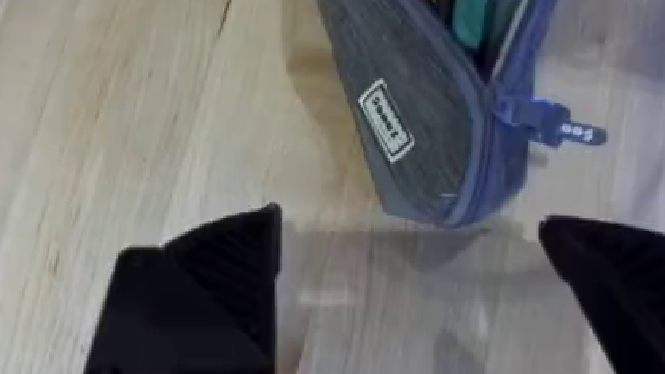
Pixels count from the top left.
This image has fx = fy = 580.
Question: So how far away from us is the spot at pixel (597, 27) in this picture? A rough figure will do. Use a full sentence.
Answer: In camera coordinates, the spot at pixel (597, 27) has a depth of 13 inches.

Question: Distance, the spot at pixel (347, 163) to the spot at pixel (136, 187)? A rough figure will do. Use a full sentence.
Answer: Between the spot at pixel (347, 163) and the spot at pixel (136, 187), the distance is 5 inches.

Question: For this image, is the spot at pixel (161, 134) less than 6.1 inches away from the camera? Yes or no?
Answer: No

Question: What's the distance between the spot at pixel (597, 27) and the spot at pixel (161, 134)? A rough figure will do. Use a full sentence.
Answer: Taking depth into account, the spot at pixel (597, 27) and the spot at pixel (161, 134) are 10 inches apart.

